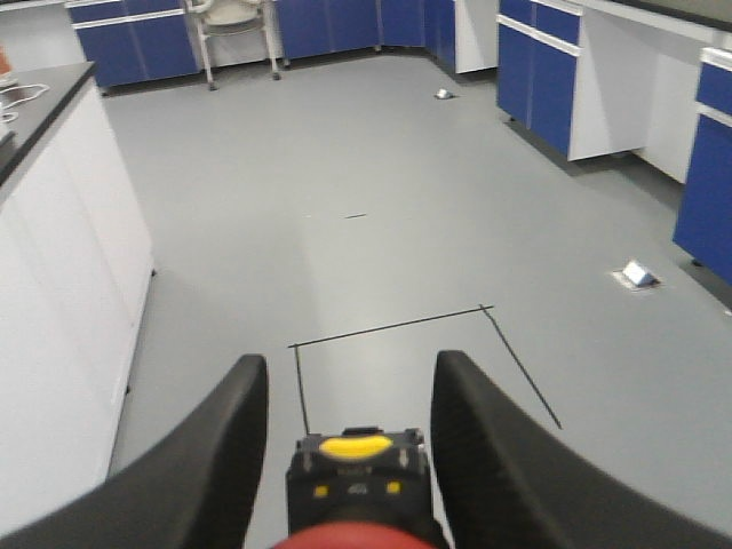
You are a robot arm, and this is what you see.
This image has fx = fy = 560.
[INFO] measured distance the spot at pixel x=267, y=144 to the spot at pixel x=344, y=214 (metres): 1.00
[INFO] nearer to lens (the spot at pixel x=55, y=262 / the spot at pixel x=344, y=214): spot at pixel x=55, y=262
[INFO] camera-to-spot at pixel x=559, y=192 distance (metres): 2.30
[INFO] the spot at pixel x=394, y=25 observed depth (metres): 4.32
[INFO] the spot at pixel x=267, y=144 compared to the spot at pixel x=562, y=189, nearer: spot at pixel x=562, y=189
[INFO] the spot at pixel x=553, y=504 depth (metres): 0.07
